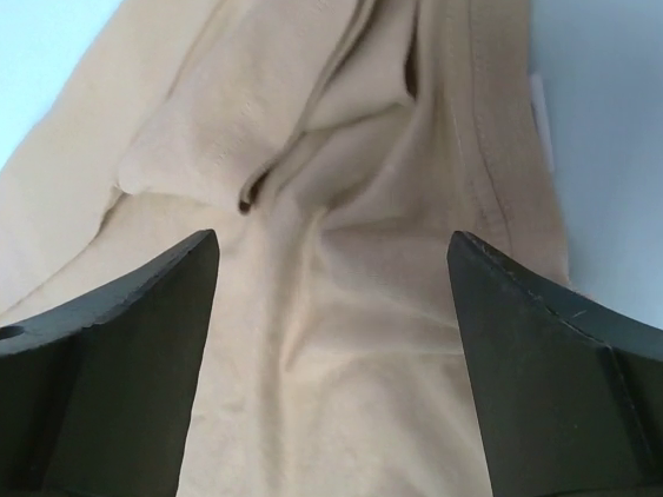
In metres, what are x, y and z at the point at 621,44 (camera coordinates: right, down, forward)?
(0.085, -0.060, 0.133)

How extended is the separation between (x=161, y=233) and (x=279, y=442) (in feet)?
0.451

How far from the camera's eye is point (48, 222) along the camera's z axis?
1.175ft

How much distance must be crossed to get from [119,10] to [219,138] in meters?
0.149

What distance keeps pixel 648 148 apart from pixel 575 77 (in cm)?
3.1

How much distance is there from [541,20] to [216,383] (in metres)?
0.233

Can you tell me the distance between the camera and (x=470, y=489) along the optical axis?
0.171m

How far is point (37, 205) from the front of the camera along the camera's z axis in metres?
0.366

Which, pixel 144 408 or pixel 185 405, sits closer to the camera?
pixel 144 408

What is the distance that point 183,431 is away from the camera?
0.118 m

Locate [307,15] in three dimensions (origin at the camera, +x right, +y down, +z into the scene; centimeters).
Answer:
(-0.9, -8.7, 17.3)

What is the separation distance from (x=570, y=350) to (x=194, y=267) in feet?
0.288

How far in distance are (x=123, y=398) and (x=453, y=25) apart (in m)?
0.149

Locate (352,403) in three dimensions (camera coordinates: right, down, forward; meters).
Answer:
(0.009, 0.068, 0.200)

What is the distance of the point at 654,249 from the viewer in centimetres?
13.2

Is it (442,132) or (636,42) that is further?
(442,132)

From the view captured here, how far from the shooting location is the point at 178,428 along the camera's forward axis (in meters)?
0.115

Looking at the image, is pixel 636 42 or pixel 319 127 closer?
pixel 636 42

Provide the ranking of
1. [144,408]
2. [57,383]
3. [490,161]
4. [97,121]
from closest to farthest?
1. [57,383]
2. [144,408]
3. [490,161]
4. [97,121]

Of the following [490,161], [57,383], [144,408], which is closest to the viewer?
[57,383]

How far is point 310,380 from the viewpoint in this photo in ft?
0.711

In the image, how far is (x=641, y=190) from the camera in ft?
0.437

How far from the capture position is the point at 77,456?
0.239ft
